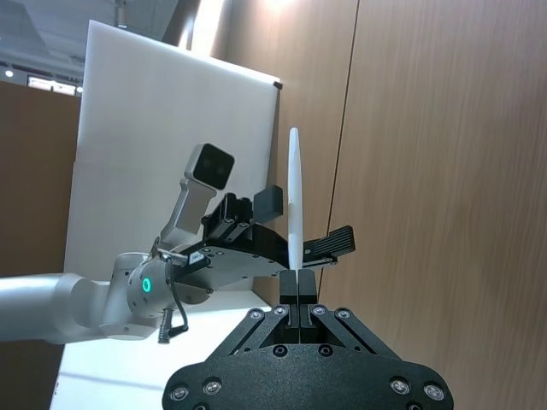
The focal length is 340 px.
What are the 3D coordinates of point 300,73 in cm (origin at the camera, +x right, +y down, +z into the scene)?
(6.8, -33.8, 86.6)

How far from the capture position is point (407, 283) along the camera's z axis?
21.71 inches

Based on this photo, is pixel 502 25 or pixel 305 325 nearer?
pixel 305 325

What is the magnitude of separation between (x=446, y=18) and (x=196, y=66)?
58.0cm

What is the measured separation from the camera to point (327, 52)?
29.98 inches

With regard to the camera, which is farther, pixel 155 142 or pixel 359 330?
pixel 155 142

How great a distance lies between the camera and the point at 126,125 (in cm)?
80.1

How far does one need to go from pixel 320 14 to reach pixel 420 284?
2.123 feet

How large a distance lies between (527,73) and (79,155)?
836 mm

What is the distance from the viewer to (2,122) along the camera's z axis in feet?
2.534

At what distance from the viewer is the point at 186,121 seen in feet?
2.827

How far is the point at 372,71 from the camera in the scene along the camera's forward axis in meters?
0.630

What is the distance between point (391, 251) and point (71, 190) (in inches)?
27.79

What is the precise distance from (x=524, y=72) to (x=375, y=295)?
408 mm

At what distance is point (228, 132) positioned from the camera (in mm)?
915

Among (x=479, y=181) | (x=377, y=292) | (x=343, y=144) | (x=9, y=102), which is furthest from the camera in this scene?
(x=9, y=102)

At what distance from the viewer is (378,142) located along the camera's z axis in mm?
611

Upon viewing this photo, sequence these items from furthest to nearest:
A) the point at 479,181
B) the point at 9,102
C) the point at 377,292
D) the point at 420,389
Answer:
the point at 9,102, the point at 377,292, the point at 479,181, the point at 420,389

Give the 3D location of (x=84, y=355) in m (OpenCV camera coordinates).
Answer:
(-0.324, 0.259, 0.570)

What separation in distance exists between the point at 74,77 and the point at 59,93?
2726 mm

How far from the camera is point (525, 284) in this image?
39.3 centimetres

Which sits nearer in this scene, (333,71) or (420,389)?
(420,389)

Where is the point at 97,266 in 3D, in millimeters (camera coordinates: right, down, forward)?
(-431, 153, 818)
